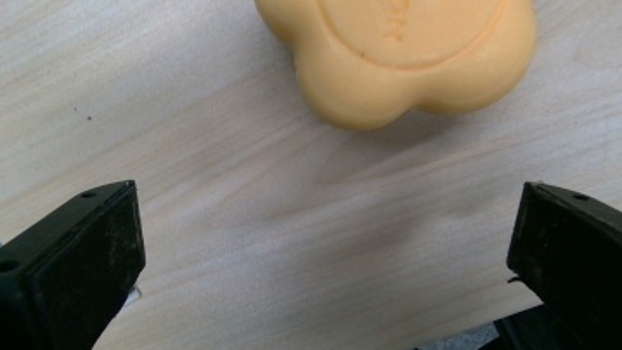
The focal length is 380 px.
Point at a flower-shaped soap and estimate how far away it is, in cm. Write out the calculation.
Location: (402, 49)
Edge pixels: (295, 58), (531, 58)
Size in pixels = 531 - 295 = 236 px
True size: about 5.1 cm
Distance from the camera = focal length * true size / size in pixels = 380 * 5.1 / 236 = 8.2 cm
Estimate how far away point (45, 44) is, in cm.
11.7
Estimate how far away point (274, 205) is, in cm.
12.4
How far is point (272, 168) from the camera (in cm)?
12.2
